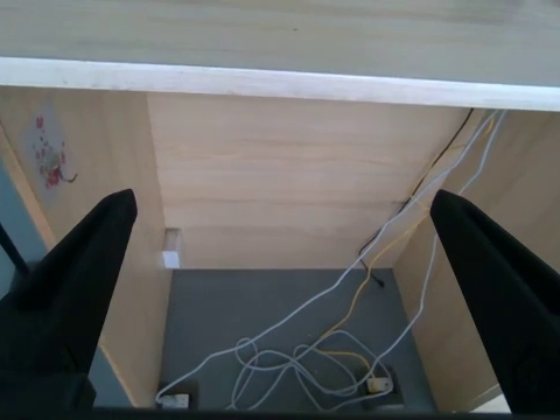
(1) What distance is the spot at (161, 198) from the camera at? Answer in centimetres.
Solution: Looks like 101.3 cm.
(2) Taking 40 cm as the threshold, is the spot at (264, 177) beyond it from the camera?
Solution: Yes
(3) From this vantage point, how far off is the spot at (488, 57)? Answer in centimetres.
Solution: 28.6 cm, roughly.
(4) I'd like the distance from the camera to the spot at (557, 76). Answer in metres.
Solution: It's about 0.271 m away.
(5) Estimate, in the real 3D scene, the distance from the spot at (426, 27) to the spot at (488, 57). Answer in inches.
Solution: It's about 2.4 in.
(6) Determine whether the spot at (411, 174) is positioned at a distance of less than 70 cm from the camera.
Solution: No
